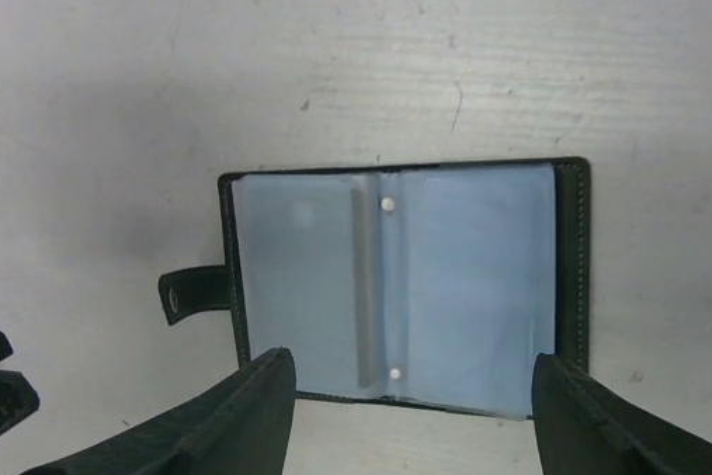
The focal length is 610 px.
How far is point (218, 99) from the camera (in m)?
0.265
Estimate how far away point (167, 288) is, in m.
0.250
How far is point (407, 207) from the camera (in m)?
0.249
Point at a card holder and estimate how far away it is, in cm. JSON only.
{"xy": [405, 271], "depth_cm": 25.6}
